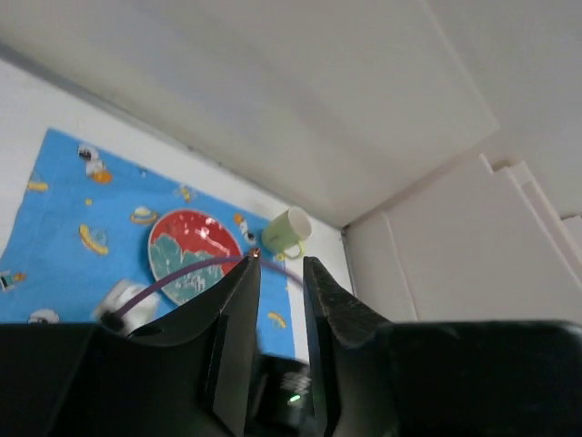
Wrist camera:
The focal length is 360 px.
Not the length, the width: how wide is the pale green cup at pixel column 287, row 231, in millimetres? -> 97mm
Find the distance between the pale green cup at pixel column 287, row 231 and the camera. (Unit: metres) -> 0.815m
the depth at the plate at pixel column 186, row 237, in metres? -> 0.701m
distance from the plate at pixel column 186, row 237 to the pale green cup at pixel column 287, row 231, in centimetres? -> 22.8cm
